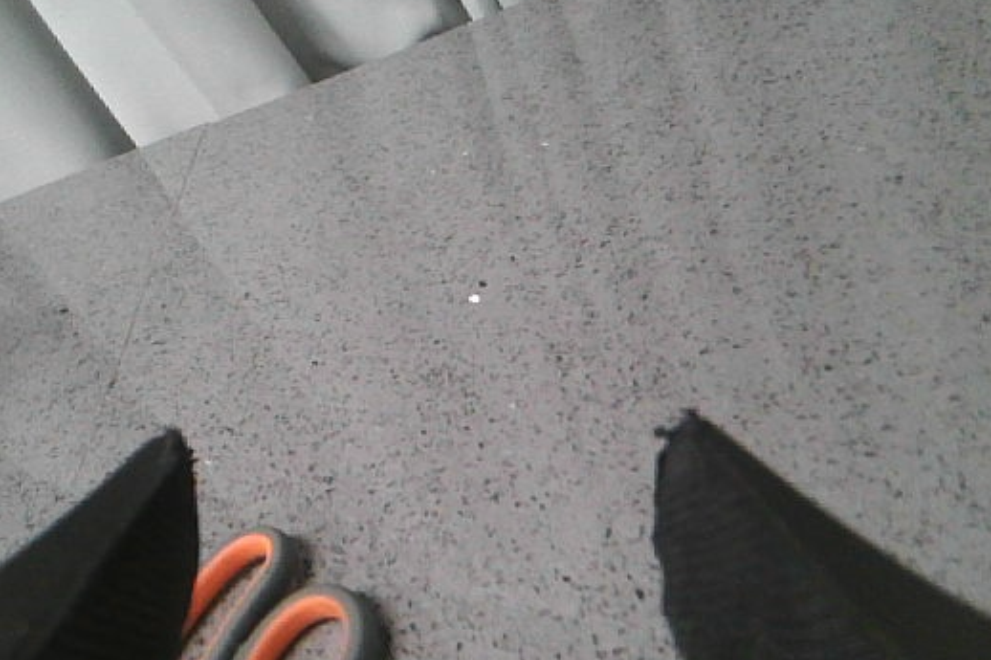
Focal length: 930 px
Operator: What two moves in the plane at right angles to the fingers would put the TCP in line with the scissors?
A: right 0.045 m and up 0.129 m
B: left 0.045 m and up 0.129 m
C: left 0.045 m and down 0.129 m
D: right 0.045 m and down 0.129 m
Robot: C
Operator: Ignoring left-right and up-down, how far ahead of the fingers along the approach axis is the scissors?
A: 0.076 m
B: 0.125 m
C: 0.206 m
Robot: B
